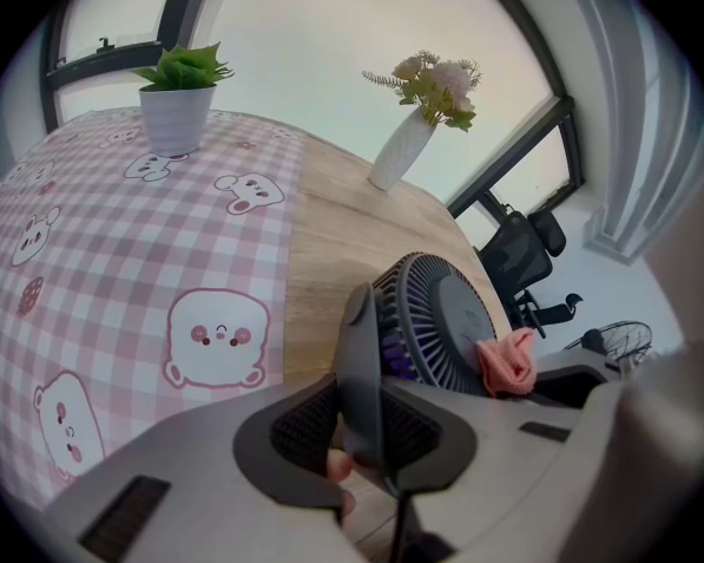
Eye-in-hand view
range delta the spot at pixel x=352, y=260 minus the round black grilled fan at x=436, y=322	5 inches.
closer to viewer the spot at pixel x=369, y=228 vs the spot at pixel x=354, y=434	The spot at pixel x=354, y=434.
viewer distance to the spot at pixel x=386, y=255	10 inches.
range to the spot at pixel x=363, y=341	4 inches.
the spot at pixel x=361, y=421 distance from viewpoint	3 inches.
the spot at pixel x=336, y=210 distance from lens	10 inches.
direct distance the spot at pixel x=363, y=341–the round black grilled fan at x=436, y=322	2 inches.
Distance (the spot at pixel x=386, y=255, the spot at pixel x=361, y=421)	9 inches.
